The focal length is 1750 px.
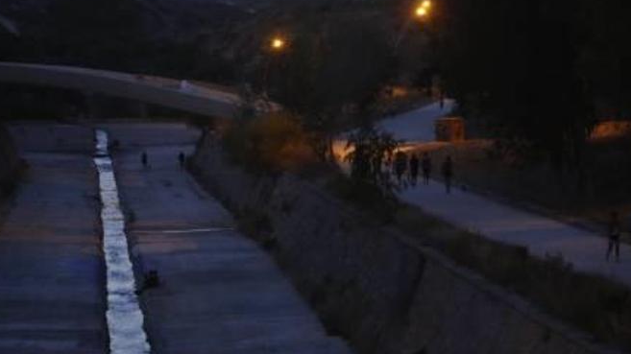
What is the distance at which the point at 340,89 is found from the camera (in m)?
48.4

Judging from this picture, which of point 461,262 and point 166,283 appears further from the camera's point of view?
point 166,283

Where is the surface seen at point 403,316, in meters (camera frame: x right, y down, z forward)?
(1.28, 2.02, 25.36)

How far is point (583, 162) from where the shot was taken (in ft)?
112

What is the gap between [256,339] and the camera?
29197mm

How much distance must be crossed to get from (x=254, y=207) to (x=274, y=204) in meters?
3.76

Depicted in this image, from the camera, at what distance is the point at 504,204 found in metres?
35.9

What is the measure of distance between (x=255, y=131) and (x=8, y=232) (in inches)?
365

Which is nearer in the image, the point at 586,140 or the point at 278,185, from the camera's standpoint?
the point at 586,140

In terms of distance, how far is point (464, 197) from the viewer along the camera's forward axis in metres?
38.1

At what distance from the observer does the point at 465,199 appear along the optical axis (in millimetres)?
37591

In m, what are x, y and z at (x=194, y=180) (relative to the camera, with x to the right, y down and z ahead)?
(-4.73, 0.15, 68.32)

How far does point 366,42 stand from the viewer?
51951 millimetres

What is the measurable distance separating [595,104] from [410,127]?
84.0 feet

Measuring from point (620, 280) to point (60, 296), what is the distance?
16032 mm

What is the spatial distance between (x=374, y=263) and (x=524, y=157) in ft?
20.0

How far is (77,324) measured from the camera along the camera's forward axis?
31.3 meters

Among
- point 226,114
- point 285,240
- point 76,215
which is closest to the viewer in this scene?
point 285,240

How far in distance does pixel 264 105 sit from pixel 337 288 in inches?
1154

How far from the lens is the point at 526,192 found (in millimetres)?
36947

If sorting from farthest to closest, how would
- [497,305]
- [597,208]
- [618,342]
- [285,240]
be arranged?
1. [285,240]
2. [597,208]
3. [497,305]
4. [618,342]

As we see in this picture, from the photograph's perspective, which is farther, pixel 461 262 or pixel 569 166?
pixel 569 166

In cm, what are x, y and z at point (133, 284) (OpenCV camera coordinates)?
(-389, 230, 3745)
